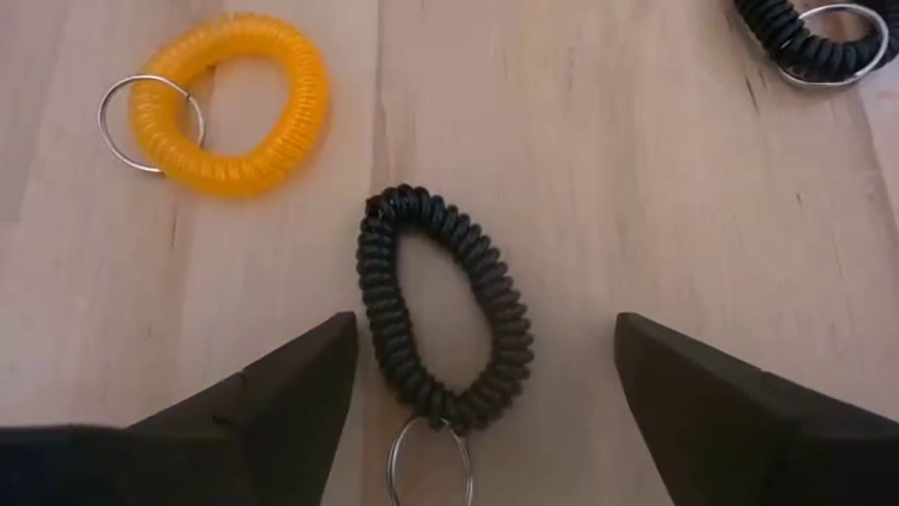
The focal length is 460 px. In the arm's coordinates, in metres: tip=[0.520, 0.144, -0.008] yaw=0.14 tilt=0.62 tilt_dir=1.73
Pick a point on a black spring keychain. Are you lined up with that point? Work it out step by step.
Black spring keychain: pixel (445, 312)
Going straight down, the gripper lands at: (489, 332)
Offset right in the image ≈ -0.010 m
Offset up in the image ≈ 0.005 m
Image right, in the arm's axes = (cos(yaw), sin(yaw)) = (cos(0.14), sin(0.14)) = (0.990, 0.140)
Image up, in the arm's axes = (-sin(yaw), cos(yaw)) = (-0.140, 0.990)
Move = offset right × image right + offset up × image up = -0.010 × (0.990, 0.140) + 0.005 × (-0.140, 0.990) = (-0.011, 0.004) m
Goal = tip + move = (0.520, 0.144) + (-0.011, 0.004) = (0.509, 0.148) m
Distance to move = √((-0.011)² + 0.004²) = 0.012 m
Lined up (within 0.02 m)? 0.012 < 0.02, so yes
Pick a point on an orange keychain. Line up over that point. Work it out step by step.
Orange keychain: pixel (231, 103)
Going straight down, the gripper lands at: (489, 332)
Offset right in the image ≈ -0.068 m
Offset up in the image ≈ 0.060 m
Image right, in the arm's axes = (cos(yaw), sin(yaw)) = (cos(0.14), sin(0.14)) = (0.990, 0.140)
Image up, in the arm's axes = (-sin(yaw), cos(yaw)) = (-0.140, 0.990)
Move = offset right × image right + offset up × image up = -0.068 × (0.990, 0.140) + 0.060 × (-0.140, 0.990) = (-0.076, 0.050) m
Goal = tip + move = (0.520, 0.144) + (-0.076, 0.050) = (0.444, 0.194) m
Distance to move = √((-0.076)² + 0.050²) = 0.091 m
Already lined up (within 0.02 m)? 0.091 ≥ 0.02, so no
